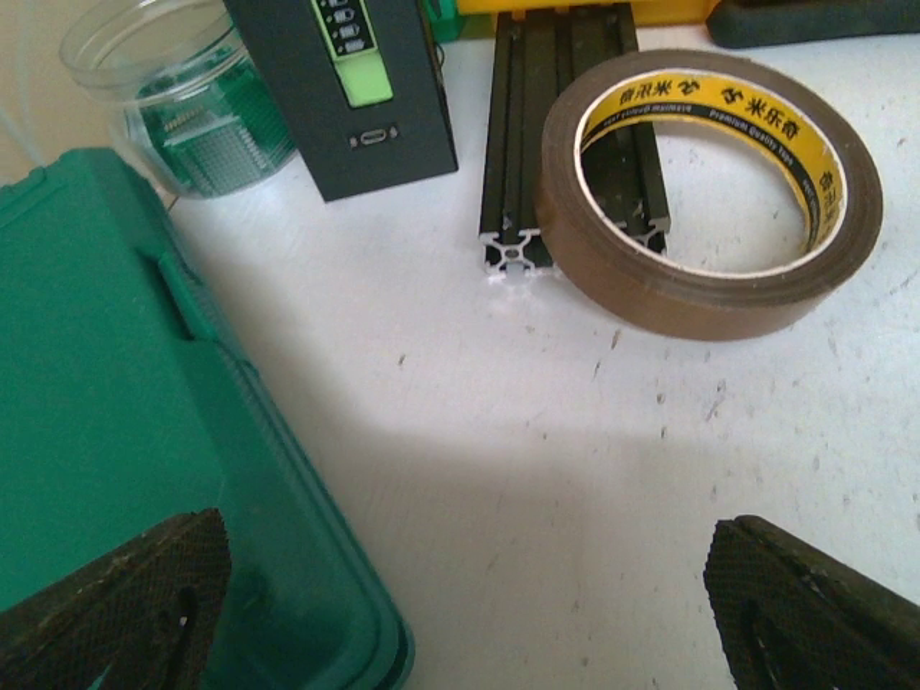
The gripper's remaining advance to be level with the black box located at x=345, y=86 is fourteen centimetres.
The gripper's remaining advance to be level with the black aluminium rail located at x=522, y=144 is fourteen centimetres.
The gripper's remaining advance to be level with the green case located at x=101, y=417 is five centimetres.
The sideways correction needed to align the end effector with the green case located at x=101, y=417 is nine centimetres to the left.
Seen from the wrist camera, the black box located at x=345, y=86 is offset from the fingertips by five centimetres to the left.
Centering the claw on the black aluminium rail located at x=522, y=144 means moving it two centimetres to the right and five centimetres up.
